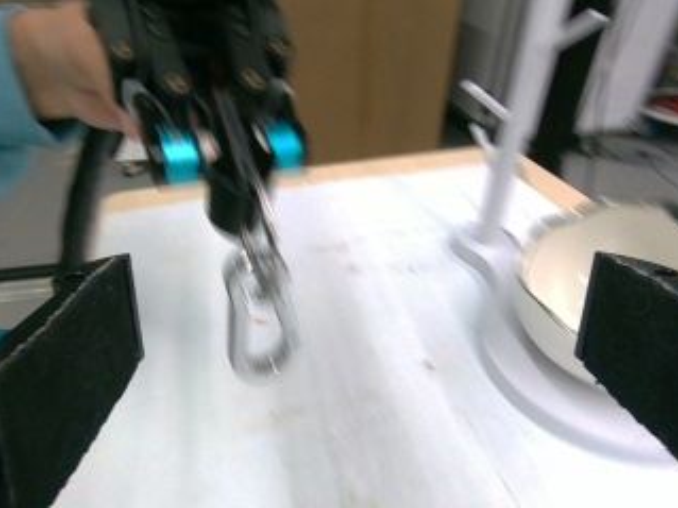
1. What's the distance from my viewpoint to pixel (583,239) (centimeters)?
34.5 cm
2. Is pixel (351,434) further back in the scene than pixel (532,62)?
no
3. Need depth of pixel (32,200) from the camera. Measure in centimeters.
192.9 cm
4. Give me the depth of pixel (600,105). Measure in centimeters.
221.8 cm
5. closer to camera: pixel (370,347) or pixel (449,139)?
pixel (370,347)
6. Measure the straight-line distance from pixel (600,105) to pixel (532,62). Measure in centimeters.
221.2 cm
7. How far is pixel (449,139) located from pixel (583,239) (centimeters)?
220.5 cm
